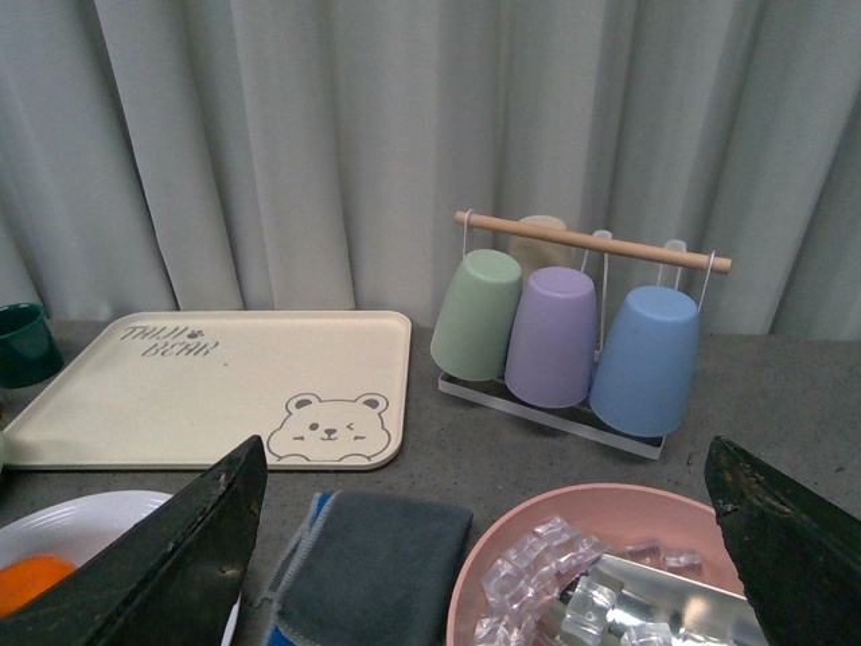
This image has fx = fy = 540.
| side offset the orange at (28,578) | 28.2 cm to the left |
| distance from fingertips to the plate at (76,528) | 43.9 cm |
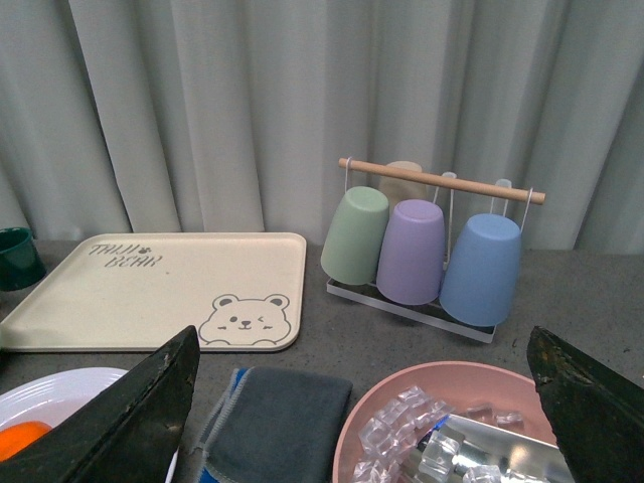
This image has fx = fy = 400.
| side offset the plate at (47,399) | 29.1 cm to the left |
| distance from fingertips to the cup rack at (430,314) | 43.6 cm |
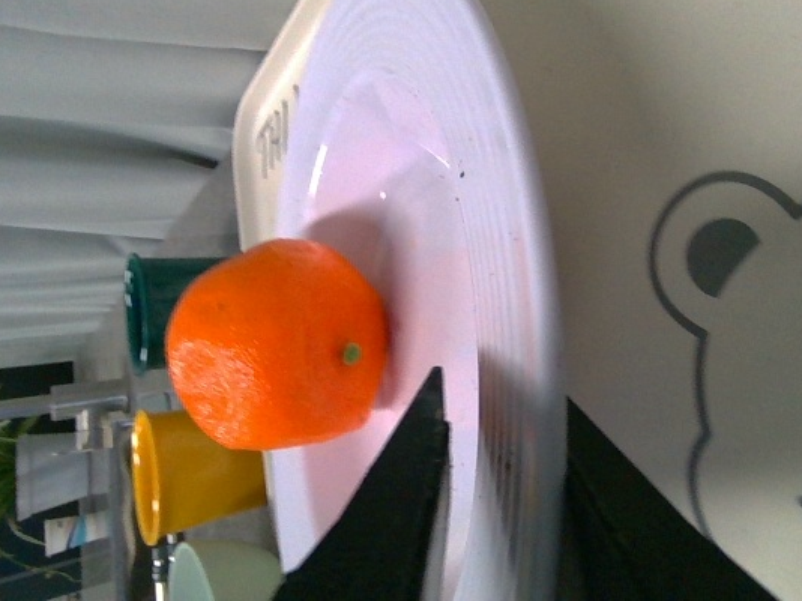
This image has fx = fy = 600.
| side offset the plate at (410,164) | 1.2 cm to the left |
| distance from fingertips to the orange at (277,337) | 8.2 cm |
